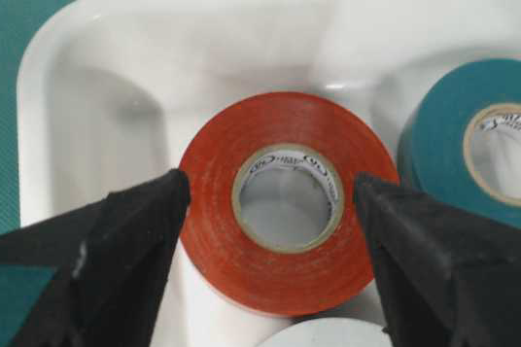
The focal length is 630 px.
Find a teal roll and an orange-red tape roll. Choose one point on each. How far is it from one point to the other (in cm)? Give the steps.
Teal roll: at (502, 151), depth ≈ 23.3 cm
Orange-red tape roll: at (286, 198), depth ≈ 22.1 cm
Gap across the image ≈ 8.1 cm
Depth gap = 23.3 − 22.1 = 1.2 cm
Distance = √(gap across the image² + depth gap²) = √(8.1² + 1.2²) = 8.2 cm
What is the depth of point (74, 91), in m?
0.197
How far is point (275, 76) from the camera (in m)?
0.229
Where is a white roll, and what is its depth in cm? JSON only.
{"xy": [317, 346], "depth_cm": 18.8}
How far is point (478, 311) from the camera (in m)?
0.086
